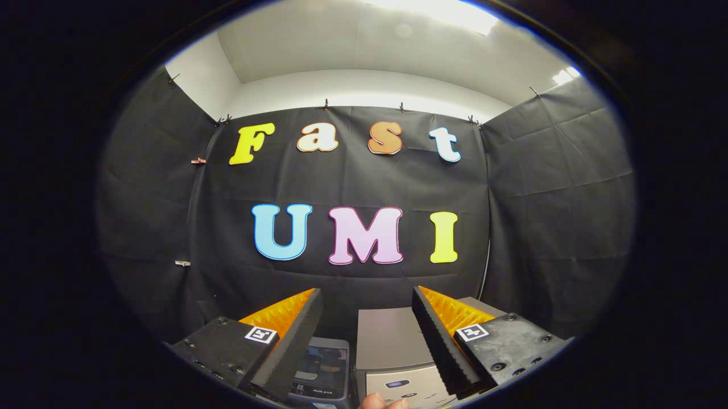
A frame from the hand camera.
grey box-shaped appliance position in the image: column 392, row 346
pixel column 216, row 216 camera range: 80 centimetres
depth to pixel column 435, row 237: 89 centimetres
